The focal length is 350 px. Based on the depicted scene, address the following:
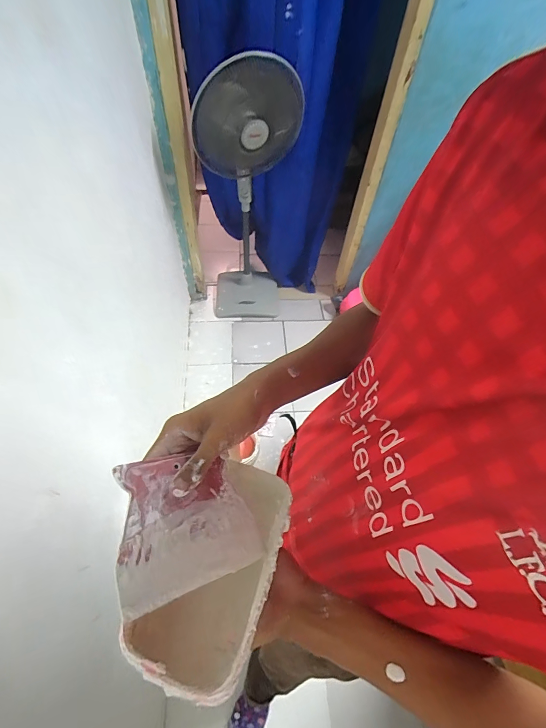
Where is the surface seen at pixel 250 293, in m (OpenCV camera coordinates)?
(-0.130, -0.410, 2.041)

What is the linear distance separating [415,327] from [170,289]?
70.03 inches

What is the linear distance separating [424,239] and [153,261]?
1.621 meters

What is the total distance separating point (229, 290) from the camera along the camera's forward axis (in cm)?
201.0

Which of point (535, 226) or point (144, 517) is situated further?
point (144, 517)

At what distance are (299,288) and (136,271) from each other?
991mm

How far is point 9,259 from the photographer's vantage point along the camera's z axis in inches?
49.73

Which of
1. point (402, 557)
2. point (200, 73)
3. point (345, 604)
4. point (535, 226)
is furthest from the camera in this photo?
point (200, 73)

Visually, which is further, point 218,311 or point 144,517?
point 218,311

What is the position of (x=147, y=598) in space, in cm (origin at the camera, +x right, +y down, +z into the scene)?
(-8.8, 16.5, 24.6)

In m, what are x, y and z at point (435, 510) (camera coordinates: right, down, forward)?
(0.108, 0.097, 0.231)

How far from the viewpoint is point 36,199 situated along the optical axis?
1089 millimetres

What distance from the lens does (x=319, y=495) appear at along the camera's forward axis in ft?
1.311

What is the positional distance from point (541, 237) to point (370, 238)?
1.883m

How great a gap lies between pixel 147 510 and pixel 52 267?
1421 millimetres

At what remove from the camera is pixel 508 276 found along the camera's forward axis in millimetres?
193

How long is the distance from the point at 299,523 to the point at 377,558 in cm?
16.3

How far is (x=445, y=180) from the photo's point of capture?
0.250 metres

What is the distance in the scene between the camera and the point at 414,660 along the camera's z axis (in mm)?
309

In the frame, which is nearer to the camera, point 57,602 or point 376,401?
point 376,401

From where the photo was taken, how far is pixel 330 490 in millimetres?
376

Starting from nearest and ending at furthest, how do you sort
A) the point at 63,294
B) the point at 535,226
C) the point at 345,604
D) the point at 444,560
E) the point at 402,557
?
the point at 535,226, the point at 444,560, the point at 402,557, the point at 345,604, the point at 63,294

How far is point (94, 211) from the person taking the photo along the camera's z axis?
1.263 metres
